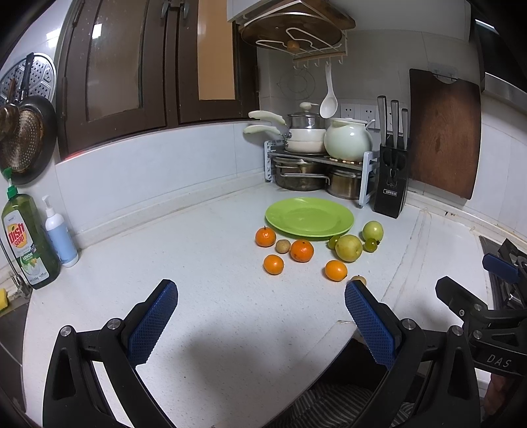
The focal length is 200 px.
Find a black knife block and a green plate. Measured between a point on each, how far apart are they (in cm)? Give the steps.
Black knife block: at (394, 161), depth ≈ 43.0 cm
Green plate: at (310, 217), depth ≈ 50.6 cm
Difference in the image plane ≈ 27.0 cm
Depth difference = 50.6 - 43.0 = 7.6 cm
Straight-line distance = √(difference in the image plane² + depth difference²) = √(27.0² + 7.6²) = 28.0 cm
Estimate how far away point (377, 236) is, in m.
0.372
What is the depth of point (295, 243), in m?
0.354
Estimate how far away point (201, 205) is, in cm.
61.7
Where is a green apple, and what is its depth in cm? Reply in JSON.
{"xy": [348, 247], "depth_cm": 32.6}
